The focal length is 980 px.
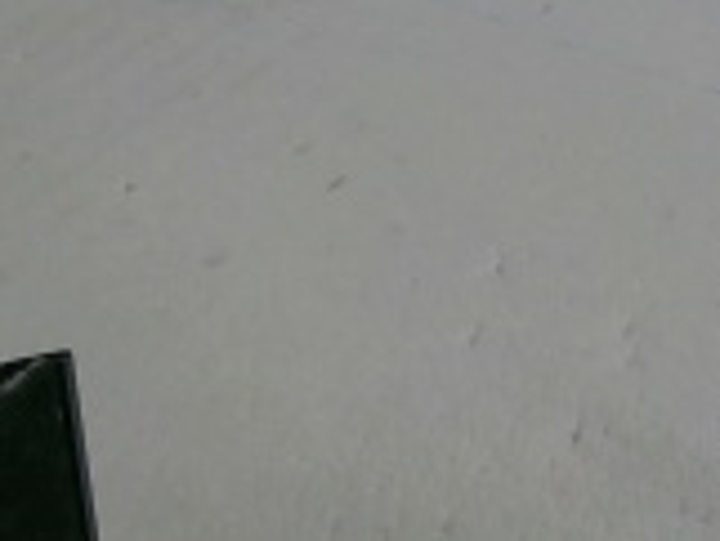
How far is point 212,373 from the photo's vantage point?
17.6cm

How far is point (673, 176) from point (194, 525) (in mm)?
126

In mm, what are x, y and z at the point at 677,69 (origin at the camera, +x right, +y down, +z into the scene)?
(79, -50, 238)

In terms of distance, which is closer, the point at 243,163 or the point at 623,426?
the point at 623,426

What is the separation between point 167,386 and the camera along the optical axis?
17.4 centimetres

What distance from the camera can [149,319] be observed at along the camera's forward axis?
18.6 cm

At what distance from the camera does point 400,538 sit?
0.492ft

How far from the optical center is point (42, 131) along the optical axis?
0.231m

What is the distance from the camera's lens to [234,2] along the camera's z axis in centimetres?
27.0

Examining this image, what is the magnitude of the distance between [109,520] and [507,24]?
16.4cm

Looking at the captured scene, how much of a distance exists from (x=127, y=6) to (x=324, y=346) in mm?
135

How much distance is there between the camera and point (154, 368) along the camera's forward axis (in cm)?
17.7

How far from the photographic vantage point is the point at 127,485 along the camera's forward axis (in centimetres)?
16.0

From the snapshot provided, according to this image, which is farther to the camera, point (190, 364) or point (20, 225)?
point (20, 225)

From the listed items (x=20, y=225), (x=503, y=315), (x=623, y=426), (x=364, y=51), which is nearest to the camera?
(x=623, y=426)

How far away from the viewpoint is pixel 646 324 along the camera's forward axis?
7.05 inches

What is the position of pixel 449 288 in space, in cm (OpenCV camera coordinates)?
(1.8, 0.4, 18.9)

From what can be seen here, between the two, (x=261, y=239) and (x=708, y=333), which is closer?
(x=708, y=333)

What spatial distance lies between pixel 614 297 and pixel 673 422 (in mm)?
31

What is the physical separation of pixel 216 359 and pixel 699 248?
0.098 m

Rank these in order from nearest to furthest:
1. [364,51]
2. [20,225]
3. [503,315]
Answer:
[503,315]
[20,225]
[364,51]

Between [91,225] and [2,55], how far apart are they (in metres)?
0.075

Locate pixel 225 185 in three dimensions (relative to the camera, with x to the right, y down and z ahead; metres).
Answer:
(-0.028, -0.018, 0.214)
